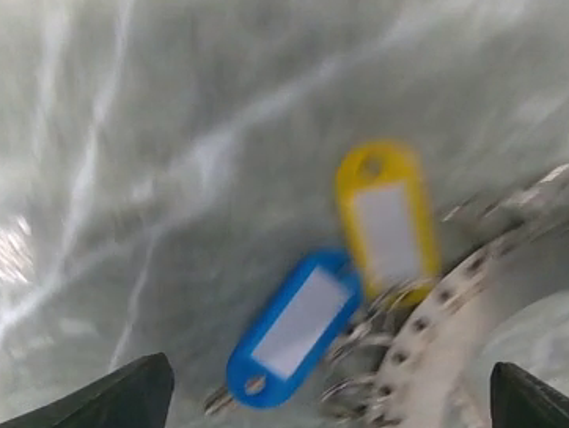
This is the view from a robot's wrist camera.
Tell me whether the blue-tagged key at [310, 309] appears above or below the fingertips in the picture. above
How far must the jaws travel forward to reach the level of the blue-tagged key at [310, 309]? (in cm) 2.7
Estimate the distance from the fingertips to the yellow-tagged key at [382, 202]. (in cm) 5.1
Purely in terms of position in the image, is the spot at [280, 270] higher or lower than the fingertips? higher
